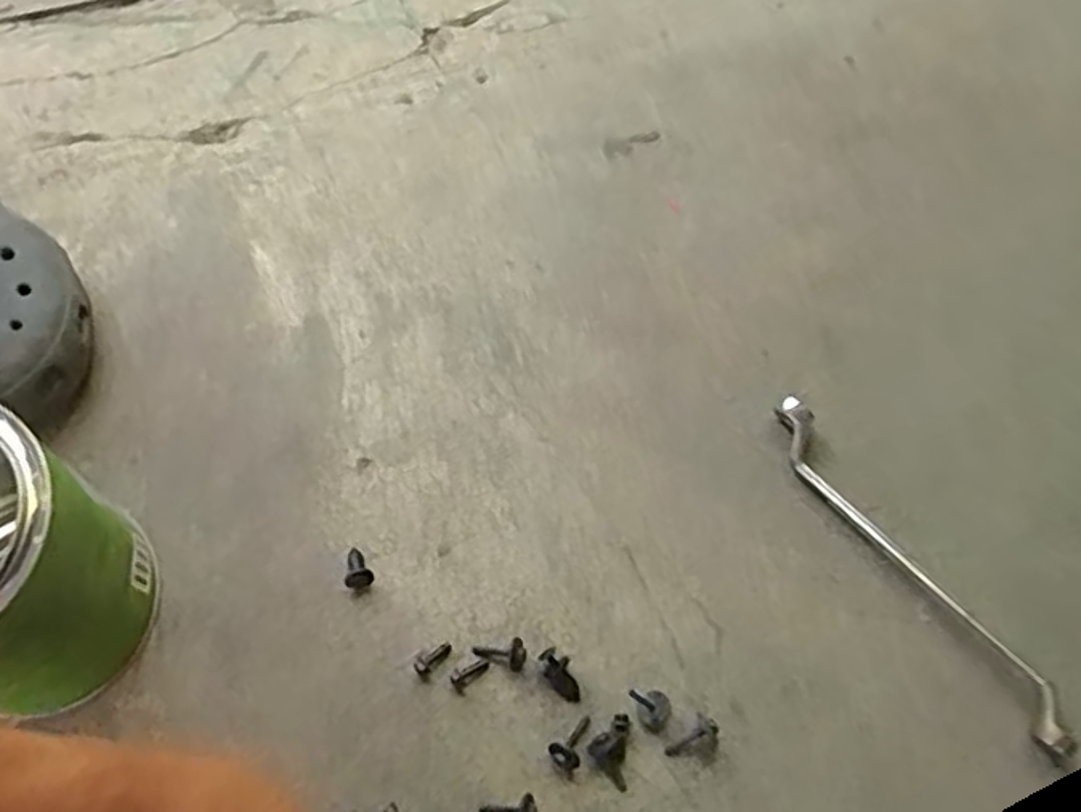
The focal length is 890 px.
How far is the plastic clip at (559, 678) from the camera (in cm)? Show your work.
Edge pixels: (549, 647), (569, 703)
Actual span across the view: about 2.9 cm
Span in the image = sqrt((569 - 549)^2 + (703 - 647)^2) = 59 px
Distance = focal length * actual span / span in the image = 890 * 2.9 / 59 = 43.7 cm
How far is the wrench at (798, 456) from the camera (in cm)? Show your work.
Edge pixels: (774, 410), (1076, 752)
Actual span across the view: about 23.2 cm
Span in the image = sqrt((1076 - 774)^2 + (752 - 410)^2) = 456 px
Distance = focal length * actual span / span in the image = 890 * 23.2 / 456 = 45.3 cm
